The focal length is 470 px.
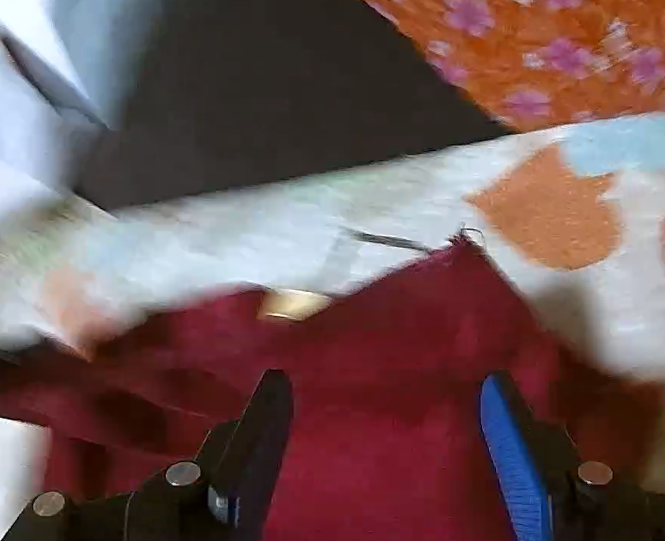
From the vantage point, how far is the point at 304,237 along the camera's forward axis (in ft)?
1.157

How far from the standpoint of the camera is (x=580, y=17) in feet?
0.785

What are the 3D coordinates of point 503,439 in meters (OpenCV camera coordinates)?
(0.037, 0.037, 0.094)

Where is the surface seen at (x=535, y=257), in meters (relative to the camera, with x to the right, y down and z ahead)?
(0.108, -0.006, 0.235)

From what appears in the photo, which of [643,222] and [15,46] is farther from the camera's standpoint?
[15,46]

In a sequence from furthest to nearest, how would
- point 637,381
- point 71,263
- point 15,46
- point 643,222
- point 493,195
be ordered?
point 15,46, point 71,263, point 493,195, point 643,222, point 637,381

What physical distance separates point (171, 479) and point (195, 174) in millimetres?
464

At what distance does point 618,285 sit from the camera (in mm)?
198

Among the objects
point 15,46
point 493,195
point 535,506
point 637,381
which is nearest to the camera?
point 535,506

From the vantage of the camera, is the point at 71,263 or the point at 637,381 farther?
the point at 71,263

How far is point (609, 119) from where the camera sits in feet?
0.912

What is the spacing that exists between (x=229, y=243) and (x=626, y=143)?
12.56 inches

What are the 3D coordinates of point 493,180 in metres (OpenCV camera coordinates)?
(0.106, -0.060, 0.296)

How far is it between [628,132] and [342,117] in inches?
8.77

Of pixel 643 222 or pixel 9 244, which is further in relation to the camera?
pixel 9 244

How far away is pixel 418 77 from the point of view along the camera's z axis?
324mm

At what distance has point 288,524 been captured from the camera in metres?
0.192

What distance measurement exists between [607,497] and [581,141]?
0.907 feet

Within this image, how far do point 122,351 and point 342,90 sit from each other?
267 mm

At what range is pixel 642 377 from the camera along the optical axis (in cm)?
16.5

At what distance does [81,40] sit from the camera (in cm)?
45.9

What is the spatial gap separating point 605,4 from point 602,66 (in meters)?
0.046

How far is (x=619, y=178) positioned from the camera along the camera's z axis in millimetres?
240
